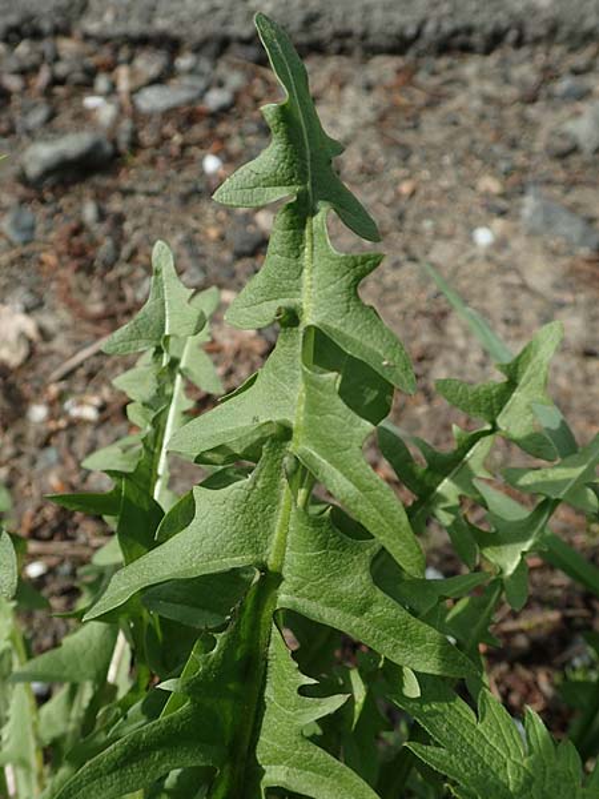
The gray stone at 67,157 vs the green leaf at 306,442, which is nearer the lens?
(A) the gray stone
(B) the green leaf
B
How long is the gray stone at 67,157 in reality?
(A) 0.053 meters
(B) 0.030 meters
B
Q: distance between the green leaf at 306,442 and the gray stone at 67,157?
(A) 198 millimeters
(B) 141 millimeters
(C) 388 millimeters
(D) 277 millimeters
D
